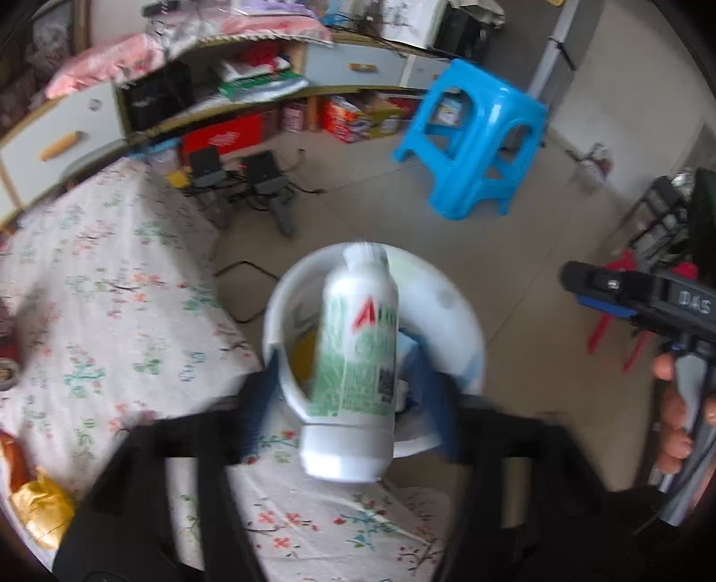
[request] Let me know whether the white round bin seen at (466,331) is farther from the camera than 40cm.
[reply] no
[request] Along the viewing direction, how far away is the floral-clothed table seen at (112,291) in centimeters? A rough figure will do.
[reply] 17cm
[request] depth from camera for the spot at (532,246)
Report lengths in centimeters. A rough figure will do.
[reply] 85cm
[request] Which is further off, the spot at (131,383) or the white plastic bottle seen at (354,372)?
[reply] the spot at (131,383)
